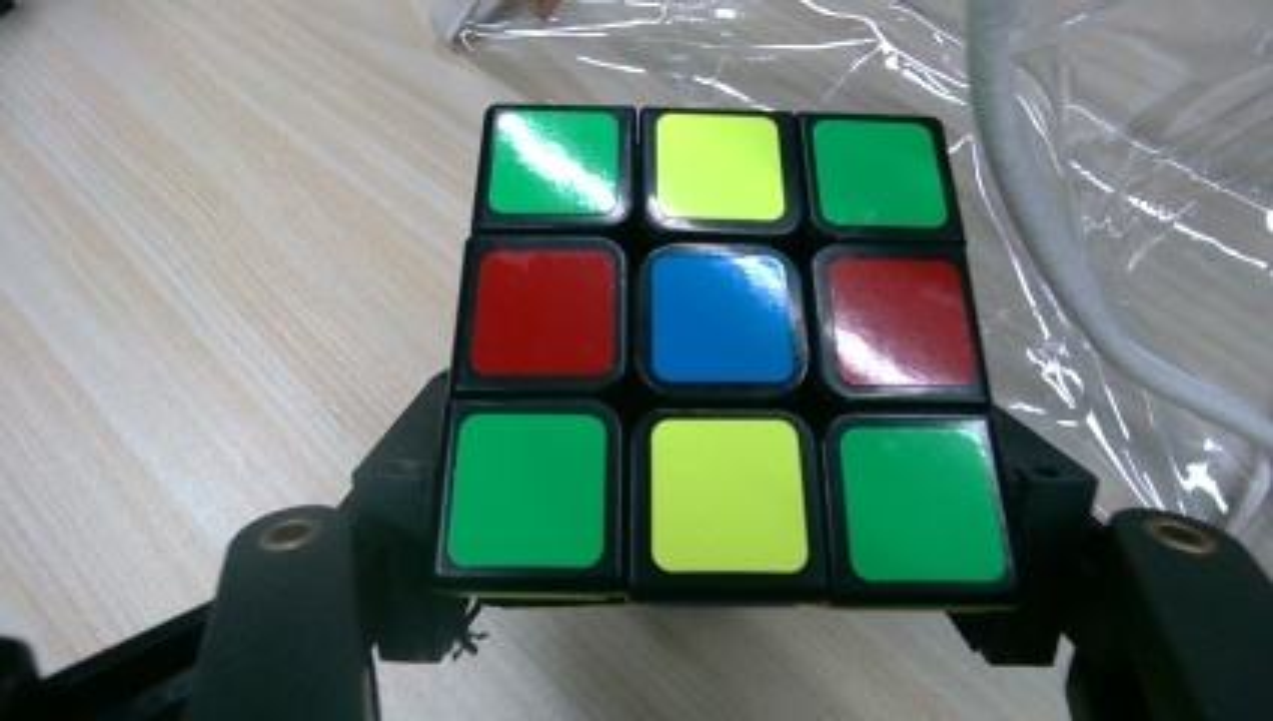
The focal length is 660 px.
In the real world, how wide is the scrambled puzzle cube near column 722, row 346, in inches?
Around 2.1 inches, I'd say.
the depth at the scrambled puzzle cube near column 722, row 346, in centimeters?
The depth is 6.4 centimeters.
